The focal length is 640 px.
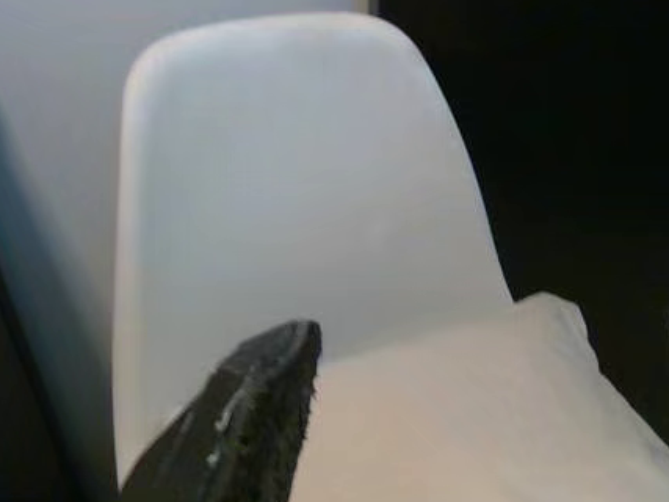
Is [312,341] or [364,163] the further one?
[364,163]

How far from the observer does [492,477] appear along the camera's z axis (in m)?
0.422

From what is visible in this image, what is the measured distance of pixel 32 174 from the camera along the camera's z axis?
64.4 centimetres

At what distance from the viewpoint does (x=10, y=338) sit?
67.0cm

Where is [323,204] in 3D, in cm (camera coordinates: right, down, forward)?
(-0.8, -4.0, 56.1)

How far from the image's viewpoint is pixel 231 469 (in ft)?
0.252

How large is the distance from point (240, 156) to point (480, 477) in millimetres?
301

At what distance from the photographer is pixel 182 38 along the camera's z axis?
49.8 centimetres

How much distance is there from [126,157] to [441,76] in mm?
283

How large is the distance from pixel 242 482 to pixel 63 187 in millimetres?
637

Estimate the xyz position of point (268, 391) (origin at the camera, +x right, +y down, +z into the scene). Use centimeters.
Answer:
(-0.9, 1.9, 9.0)

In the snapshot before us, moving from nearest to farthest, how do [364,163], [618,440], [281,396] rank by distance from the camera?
[281,396], [618,440], [364,163]

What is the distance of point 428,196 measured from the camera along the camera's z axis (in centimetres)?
59.6

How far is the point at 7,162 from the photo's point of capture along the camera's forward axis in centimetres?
63.1

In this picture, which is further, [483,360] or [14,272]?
[14,272]

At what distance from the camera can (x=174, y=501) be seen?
72mm

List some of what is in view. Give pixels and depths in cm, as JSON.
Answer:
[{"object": "pillow", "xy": [477, 457], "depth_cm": 43.8}]

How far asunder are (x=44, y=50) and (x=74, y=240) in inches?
7.73
